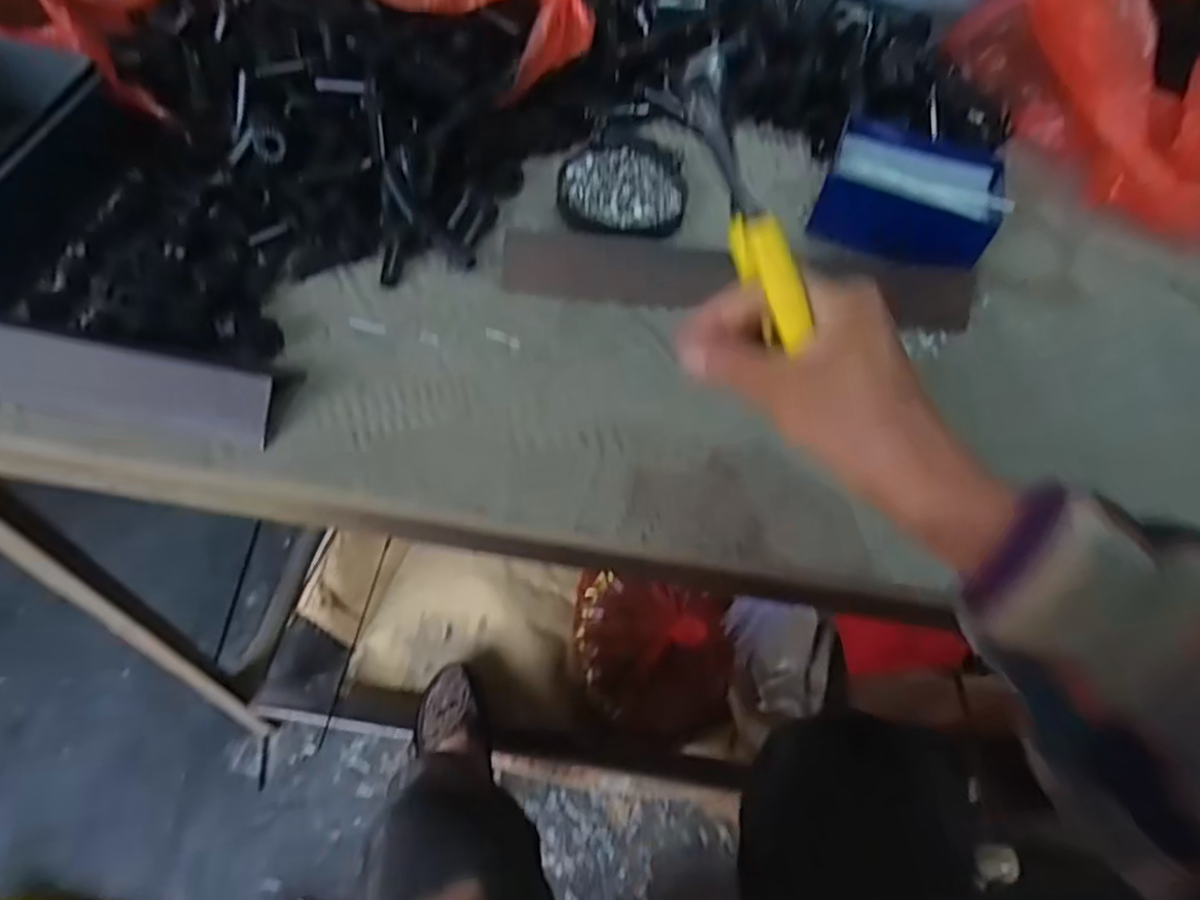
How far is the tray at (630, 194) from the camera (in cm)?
47.2
